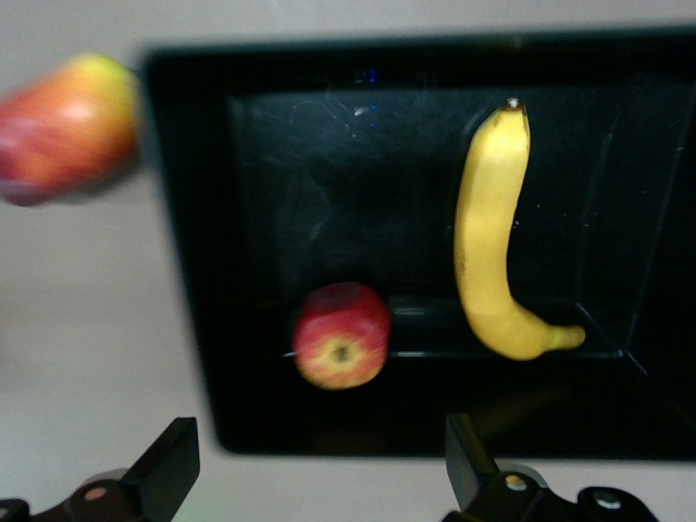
You point straight at the box at (x=273, y=175) after moving 45 mm left and 114 mm up.
Along where the gripper points, the separation between its tips and the box at (x=273, y=175) is 144 mm.
